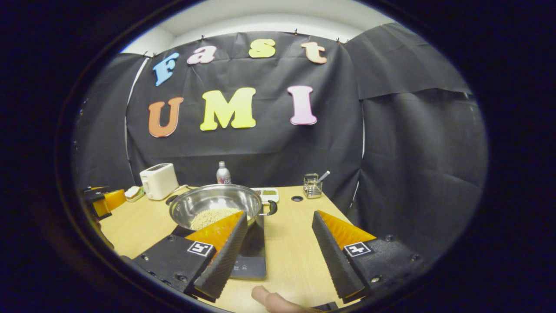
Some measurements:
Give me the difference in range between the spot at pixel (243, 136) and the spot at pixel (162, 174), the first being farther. roughly 305 mm
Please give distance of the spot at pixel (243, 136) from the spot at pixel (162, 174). roughly 541 mm
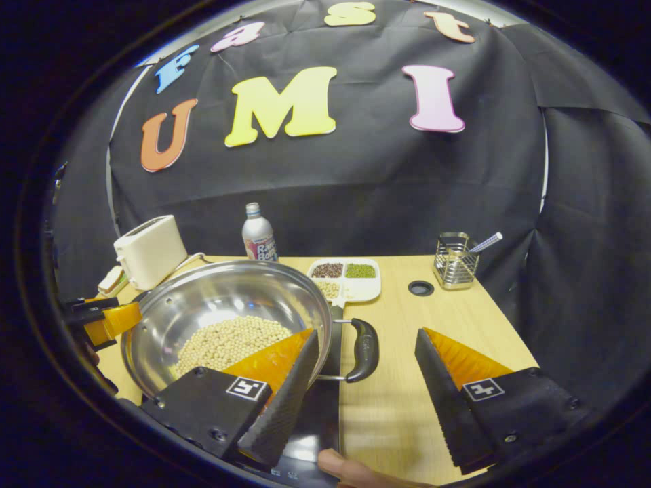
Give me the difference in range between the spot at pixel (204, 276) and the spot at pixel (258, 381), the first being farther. roughly 232 mm
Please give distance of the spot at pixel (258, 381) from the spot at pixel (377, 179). roughly 611 mm
